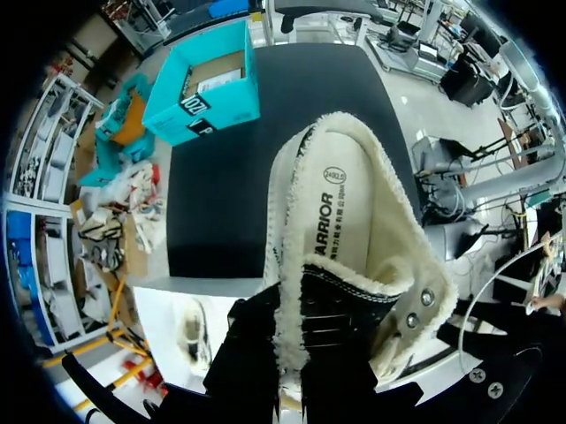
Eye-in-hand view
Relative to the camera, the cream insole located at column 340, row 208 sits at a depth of 5.2 in.
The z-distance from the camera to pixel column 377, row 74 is 17.8 in.
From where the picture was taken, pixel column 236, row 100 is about 14.0 in away.
